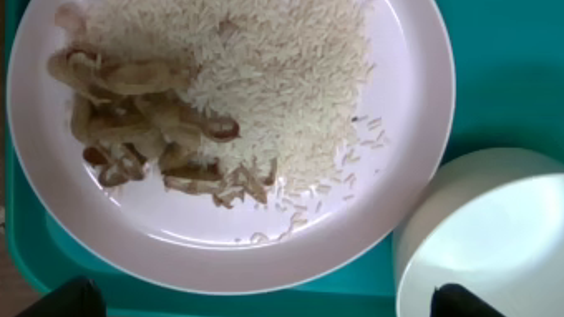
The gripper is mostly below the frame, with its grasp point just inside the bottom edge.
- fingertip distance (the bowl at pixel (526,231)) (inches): 9.4
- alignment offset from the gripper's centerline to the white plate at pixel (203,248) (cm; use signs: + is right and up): (-3.2, -10.4)
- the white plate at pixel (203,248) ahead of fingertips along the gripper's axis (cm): 14.0
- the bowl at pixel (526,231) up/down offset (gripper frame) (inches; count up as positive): -4.3
